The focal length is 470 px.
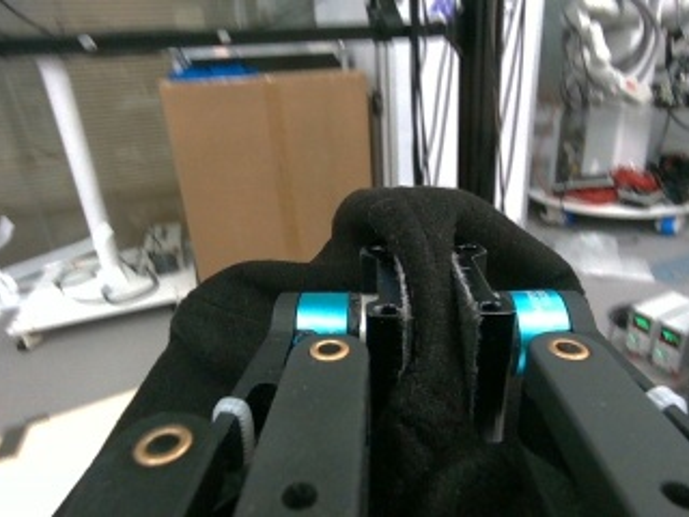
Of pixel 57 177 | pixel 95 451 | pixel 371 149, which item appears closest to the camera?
pixel 95 451

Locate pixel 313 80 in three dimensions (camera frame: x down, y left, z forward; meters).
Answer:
(-0.675, 0.116, 1.782)

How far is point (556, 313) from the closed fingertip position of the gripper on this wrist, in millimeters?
37

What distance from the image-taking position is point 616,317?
5.442 ft

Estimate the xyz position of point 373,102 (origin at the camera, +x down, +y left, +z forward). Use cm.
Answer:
(-64.7, -12.3, 193.2)

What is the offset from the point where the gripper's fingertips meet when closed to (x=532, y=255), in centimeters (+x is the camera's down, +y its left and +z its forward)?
(-0.7, -4.2, 2.7)

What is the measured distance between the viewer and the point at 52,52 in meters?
0.881

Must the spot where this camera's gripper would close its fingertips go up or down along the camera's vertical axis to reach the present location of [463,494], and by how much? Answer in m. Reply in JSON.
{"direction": "down", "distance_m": 0.033}

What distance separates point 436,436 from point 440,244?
4.7cm

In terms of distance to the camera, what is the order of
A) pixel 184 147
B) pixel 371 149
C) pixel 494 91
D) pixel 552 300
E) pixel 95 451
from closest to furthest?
1. pixel 552 300
2. pixel 95 451
3. pixel 494 91
4. pixel 184 147
5. pixel 371 149

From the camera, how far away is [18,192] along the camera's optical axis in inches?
101.53

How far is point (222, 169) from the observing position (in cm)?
181.1

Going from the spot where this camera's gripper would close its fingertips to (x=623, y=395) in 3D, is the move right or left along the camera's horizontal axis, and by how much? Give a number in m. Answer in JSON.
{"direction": "right", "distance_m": 0.021}

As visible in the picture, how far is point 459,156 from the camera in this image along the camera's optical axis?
1.278 m

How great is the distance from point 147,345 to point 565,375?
1.958 meters

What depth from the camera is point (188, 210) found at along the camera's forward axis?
1848mm

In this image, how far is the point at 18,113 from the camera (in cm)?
248.4

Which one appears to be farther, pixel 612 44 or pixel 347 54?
pixel 612 44

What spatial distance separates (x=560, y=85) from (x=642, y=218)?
2.968ft

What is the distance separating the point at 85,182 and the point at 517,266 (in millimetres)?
2116

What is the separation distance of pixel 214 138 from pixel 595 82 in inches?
73.92

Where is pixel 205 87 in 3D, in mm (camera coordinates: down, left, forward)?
(-607, 489, 1681)

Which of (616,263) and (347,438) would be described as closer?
(347,438)

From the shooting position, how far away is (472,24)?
110.1cm

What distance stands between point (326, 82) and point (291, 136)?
0.244 m

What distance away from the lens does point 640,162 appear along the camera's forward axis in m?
2.576

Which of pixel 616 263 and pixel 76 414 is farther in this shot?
pixel 616 263
